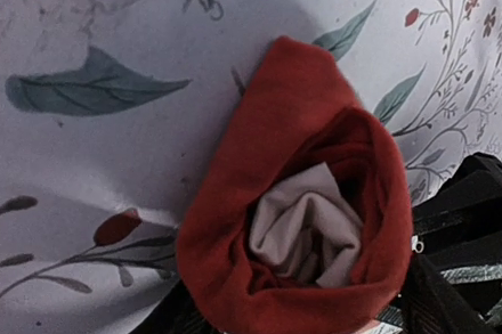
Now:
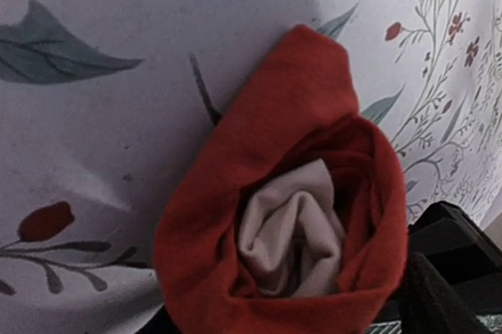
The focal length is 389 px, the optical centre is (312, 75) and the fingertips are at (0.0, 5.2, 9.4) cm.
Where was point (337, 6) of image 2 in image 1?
[358, 4]
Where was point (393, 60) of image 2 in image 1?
[413, 43]
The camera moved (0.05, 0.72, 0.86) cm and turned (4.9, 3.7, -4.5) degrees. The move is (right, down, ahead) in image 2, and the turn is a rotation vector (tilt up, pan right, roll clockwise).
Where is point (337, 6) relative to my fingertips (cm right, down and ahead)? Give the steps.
In image 1: (358, 4)
Lens distortion: small
Corrected for the turn = (358, 4) rotated by (-4.9, -3.7, 4.5) degrees = (336, 41)
Shift in y = 41 - 6 = 35 px
Pixels from centre = 41 - 75 = -34 px
Depth = (focal length × move down - pixels from centre × move ahead) / shift = (389 × 0.72 - (-34) × 0.86) / 35 = (280.08 - (-29.24)) / 35 = 309.32 / 35 = 8.8 cm
Right of the camera = (x - centre x) × depth / focal length = (337 - 312) × 8.8 / 389 = 0.6 cm
Down from the camera = (y - centre y) × depth / focal length = (6 - 75) × 8.8 / 389 = -1.6 cm
From the fingertips = (right, down, depth) - fingertips = (0.6, -1.6, 8.8) - (0.0, 5.2, 9.4) = (0.6, -6.8, -0.6) cm
Between the fingers? no
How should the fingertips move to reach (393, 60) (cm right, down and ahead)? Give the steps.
In image 1: (413, 43)
Lens distortion: small
Corrected for the turn = (413, 43) rotated by (-4.9, -3.7, 4.5) degrees = (387, 83)
Shift in y = 83 - 60 = 23 px
Pixels from centre = 83 - 75 = 8 px
Depth = (focal length × move down - pixels from centre × move ahead) / shift = (389 × 0.72 - 8 × 0.86) / 23 = (280.08 - 6.88) / 23 = 273.2 / 23 = 11.9 cm
Right of the camera = (x - centre x) × depth / focal length = (393 - 312) × 11.9 / 389 = 2.5 cm
Down from the camera = (y - centre y) × depth / focal length = (60 - 75) × 11.9 / 389 = -0.5 cm
From the fingertips = (right, down, depth) - fingertips = (2.5, -0.5, 11.9) - (0.0, 5.2, 9.4) = (2.5, -5.7, 2.5) cm
Between the fingers? no
